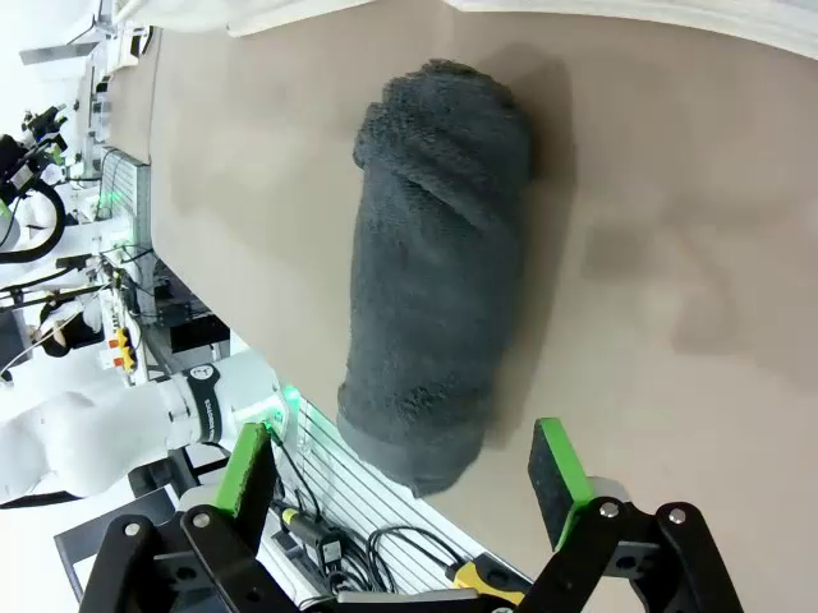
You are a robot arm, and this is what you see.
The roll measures 7.8cm across.
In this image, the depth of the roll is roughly 18.8cm.
